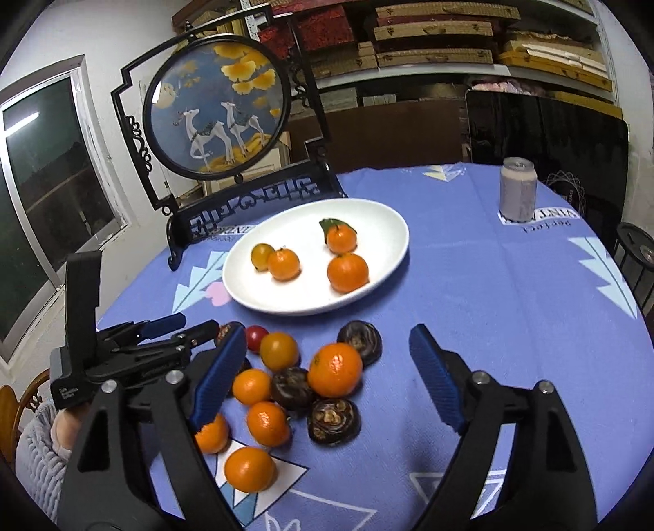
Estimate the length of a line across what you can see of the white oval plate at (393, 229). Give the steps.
Physical size: about 24.2 cm
Edge pixels: (224, 285), (408, 229)
Size in pixels = sqrt((408 - 224)^2 + (285 - 229)^2) = 192 px
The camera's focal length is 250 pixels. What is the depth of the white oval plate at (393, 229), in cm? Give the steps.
Distance from the camera = focal length * physical size / size in pixels = 250 * 24.2 / 192 = 31.5 cm
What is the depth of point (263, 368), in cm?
22.7
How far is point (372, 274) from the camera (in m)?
0.29
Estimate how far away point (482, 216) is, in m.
0.34
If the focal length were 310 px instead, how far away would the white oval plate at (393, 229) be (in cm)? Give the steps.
Distance from the camera = focal length * physical size / size in pixels = 310 * 24.2 / 192 = 39.1 cm
